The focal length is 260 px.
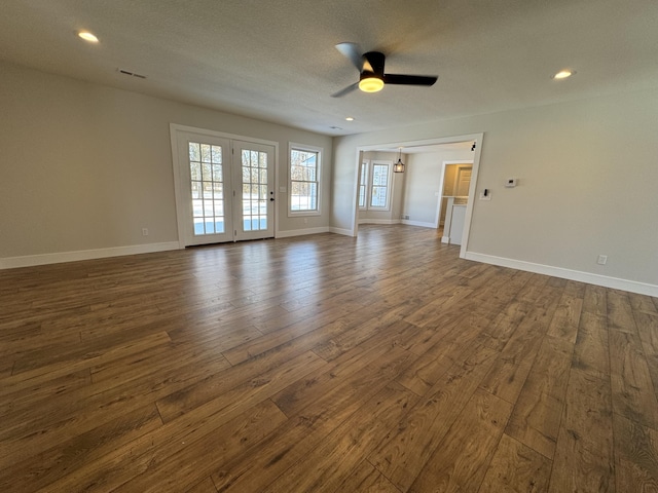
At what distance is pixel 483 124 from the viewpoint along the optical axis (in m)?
4.62

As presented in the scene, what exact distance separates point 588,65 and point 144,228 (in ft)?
21.3

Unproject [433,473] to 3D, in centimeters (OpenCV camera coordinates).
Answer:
(47, 103, 119)

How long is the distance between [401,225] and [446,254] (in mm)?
4292

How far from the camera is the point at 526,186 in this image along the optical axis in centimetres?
432

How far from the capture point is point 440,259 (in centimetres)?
503

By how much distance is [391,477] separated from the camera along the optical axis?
117 centimetres

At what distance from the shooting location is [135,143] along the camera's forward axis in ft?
14.3

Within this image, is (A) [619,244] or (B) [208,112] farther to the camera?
(B) [208,112]

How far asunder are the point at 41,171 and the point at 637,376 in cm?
685

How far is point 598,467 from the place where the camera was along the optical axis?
1257 millimetres

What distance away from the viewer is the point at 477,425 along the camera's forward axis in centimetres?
146

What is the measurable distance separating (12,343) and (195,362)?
57.4 inches

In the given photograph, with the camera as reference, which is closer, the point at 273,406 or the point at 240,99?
the point at 273,406

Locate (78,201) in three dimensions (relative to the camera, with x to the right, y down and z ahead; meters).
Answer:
(-3.82, -0.68, 4.02)

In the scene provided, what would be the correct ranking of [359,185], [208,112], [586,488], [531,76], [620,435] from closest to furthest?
[586,488]
[620,435]
[531,76]
[208,112]
[359,185]

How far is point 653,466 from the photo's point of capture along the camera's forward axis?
4.20 ft

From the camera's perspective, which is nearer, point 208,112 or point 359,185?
point 208,112

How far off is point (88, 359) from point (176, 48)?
3.02m

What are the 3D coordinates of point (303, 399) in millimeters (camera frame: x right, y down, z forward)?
(-152, 922, 1590)

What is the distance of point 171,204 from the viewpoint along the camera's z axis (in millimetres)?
4855

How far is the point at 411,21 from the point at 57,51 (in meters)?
3.84

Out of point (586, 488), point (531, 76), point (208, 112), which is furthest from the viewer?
point (208, 112)
